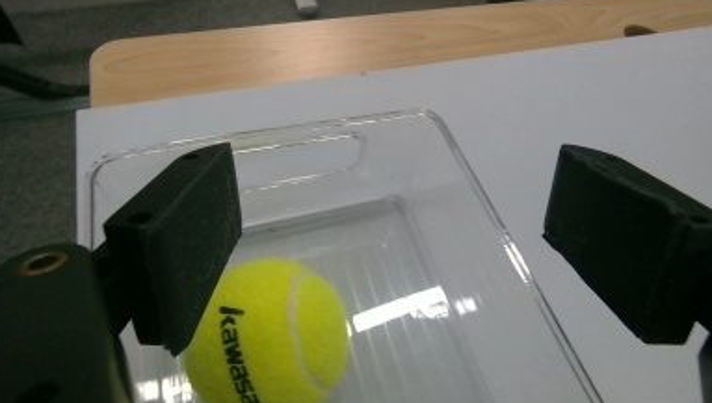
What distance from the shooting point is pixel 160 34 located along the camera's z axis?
4.291 ft

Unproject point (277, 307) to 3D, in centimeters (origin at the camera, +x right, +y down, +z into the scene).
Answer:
(-2.7, 3.8, 14.3)

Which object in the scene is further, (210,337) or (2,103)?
(2,103)

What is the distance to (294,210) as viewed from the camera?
0.24 meters

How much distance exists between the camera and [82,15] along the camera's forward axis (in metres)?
1.31

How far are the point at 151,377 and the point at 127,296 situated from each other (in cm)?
13.7

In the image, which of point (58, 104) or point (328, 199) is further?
point (58, 104)

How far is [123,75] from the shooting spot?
32.4 centimetres

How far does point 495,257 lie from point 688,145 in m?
0.27

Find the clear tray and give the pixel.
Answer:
(476,210)

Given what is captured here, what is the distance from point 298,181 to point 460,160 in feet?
0.36

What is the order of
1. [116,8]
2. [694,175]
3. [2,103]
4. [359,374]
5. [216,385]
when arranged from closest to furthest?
[216,385] → [359,374] → [694,175] → [2,103] → [116,8]

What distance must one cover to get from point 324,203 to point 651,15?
0.49 meters

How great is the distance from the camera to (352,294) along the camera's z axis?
0.22 meters

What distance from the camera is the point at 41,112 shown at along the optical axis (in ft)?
3.51

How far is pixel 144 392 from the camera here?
17.9cm

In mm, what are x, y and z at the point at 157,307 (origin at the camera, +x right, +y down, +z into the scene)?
(-36, 19, 73)

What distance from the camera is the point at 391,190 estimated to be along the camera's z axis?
26.0 centimetres
